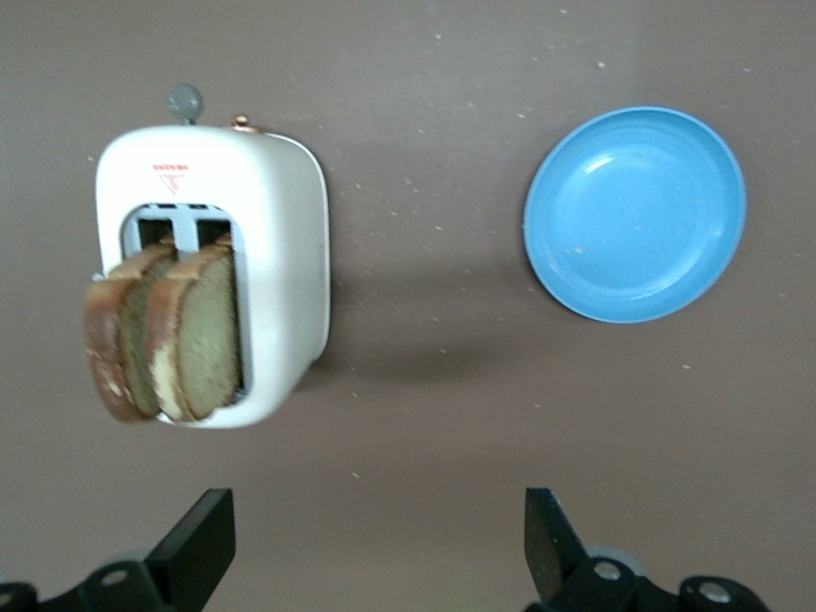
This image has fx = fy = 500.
Give me the depth of the white toaster seen at (287, 268).
[1] 76 centimetres
[2] 36 centimetres
[3] 25 centimetres
[4] 52 centimetres
Answer:
[2]
Measured side to side, is the blue plate seen at (635, 214) larger than 38 centimetres?
[1] No
[2] Yes
Answer:
[1]
i need the depth for the blue plate seen at (635, 214)
[1] 47 centimetres
[2] 25 centimetres
Answer:
[1]
The blue plate seen at (635, 214) is how far from the white toaster seen at (287, 268)?
[1] 52 centimetres
[2] 33 centimetres
Answer:
[2]
